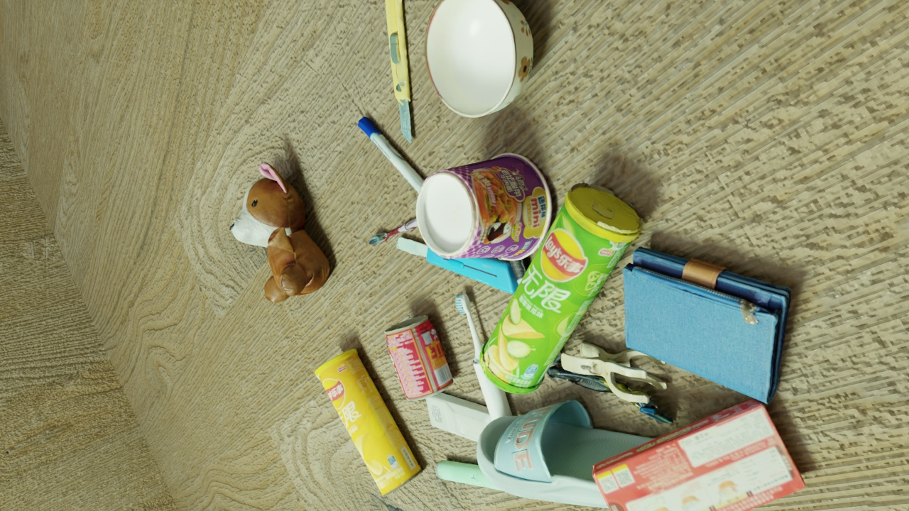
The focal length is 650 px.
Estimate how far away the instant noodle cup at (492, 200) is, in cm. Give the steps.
Opposite edges: (416, 206), (552, 206)
Actual size parallel to the image plane ≈ 13.4 cm
Size in the image = 552 - 416 = 136 px
Distance from the camera = focal length * actual size / size in the image = 650 * 13.4 / 136 = 64.0 cm
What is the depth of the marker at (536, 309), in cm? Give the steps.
Opposite edges: (559, 283), (511, 366)
Actual size parallel to the image plane ≈ 10.2 cm
Size in the image = sqrt((559 - 511)^2 + (366 - 283)^2) = 96 px
Distance from the camera = focal length * actual size / size in the image = 650 * 10.2 / 96 = 69.1 cm
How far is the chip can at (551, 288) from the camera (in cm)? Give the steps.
Opposite edges: (615, 195), (491, 381)
Actual size parallel to the image plane ≈ 21.2 cm
Size in the image = sqrt((615 - 491)^2 + (381 - 195)^2) = 224 px
Distance from the camera = focal length * actual size / size in the image = 650 * 21.2 / 224 = 61.5 cm
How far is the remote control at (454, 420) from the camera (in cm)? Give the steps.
Opposite edges: (425, 400), (490, 421)
Actual size parallel to the image plane ≈ 8.8 cm
Size in the image = sqrt((490 - 425)^2 + (421 - 400)^2) = 68 px
Distance from the camera = focal length * actual size / size in the image = 650 * 8.8 / 68 = 84.1 cm
